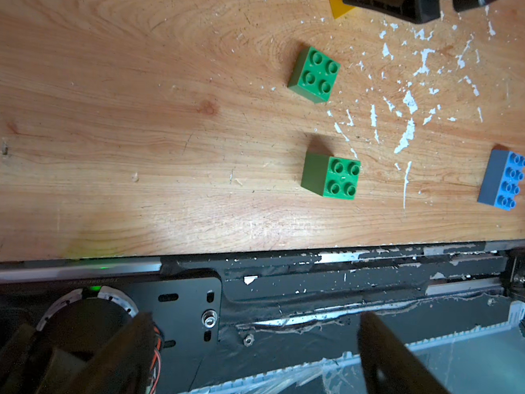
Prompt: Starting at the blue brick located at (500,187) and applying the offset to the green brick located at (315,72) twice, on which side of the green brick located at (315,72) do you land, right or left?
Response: left

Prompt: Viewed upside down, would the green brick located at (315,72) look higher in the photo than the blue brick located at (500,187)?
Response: no

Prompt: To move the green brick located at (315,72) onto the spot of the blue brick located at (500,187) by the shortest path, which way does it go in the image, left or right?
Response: right

